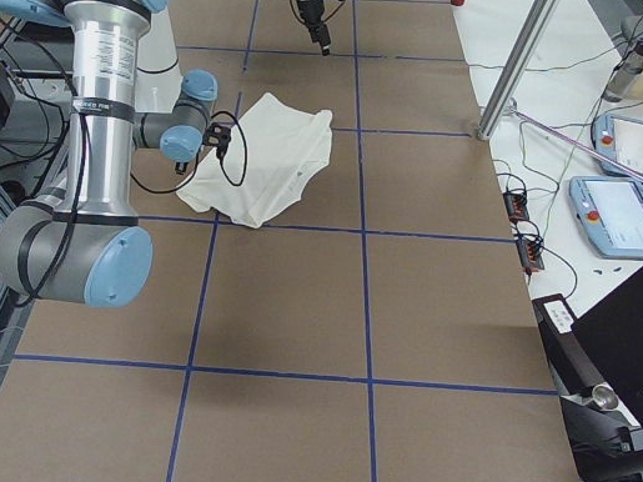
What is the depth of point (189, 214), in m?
1.26
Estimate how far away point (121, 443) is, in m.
0.93
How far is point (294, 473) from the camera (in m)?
0.90
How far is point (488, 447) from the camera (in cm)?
92.7
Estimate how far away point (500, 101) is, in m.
1.31
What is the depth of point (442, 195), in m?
1.31
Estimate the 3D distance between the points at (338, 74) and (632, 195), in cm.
100.2
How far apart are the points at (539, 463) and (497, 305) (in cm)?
34.9
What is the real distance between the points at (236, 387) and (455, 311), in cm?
54.3
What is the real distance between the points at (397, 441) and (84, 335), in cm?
72.5
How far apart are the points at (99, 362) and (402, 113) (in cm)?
116.6
